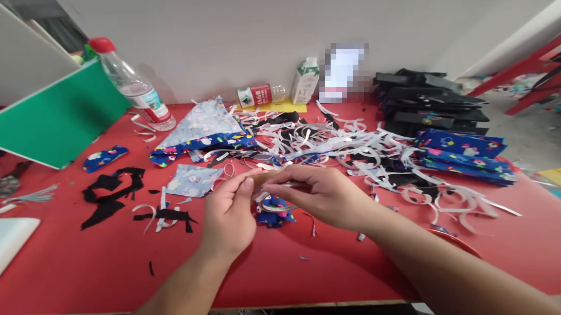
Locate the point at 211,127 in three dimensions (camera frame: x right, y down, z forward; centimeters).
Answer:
(-16.2, -9.3, 35.6)

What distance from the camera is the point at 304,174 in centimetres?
19.0

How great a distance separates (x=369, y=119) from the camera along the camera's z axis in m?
0.484

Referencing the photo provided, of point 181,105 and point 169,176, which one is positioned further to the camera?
point 181,105

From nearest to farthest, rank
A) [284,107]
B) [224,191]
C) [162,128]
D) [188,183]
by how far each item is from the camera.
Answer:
[224,191]
[188,183]
[162,128]
[284,107]

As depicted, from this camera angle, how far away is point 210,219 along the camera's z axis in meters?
0.159

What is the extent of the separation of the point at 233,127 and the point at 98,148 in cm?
33.0

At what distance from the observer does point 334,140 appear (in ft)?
1.247

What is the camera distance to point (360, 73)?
1.576 ft

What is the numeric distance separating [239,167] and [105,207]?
0.862 ft

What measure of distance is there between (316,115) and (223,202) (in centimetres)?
40.1

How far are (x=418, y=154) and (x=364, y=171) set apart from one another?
0.446 ft

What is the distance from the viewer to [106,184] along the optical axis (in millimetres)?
254

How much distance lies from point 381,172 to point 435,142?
14.4 cm

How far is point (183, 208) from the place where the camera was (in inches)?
9.72

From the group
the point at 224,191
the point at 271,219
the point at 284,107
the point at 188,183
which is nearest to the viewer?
the point at 224,191

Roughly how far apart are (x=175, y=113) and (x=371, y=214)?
0.583 m

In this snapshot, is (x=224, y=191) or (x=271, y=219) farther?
(x=271, y=219)

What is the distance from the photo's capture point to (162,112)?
332 mm

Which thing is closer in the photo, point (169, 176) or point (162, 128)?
point (169, 176)

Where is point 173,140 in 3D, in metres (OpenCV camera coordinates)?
(-0.241, -0.053, 0.325)

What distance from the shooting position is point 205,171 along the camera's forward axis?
0.967 feet

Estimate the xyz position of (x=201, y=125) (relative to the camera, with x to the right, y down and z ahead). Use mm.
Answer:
(-184, -98, 350)
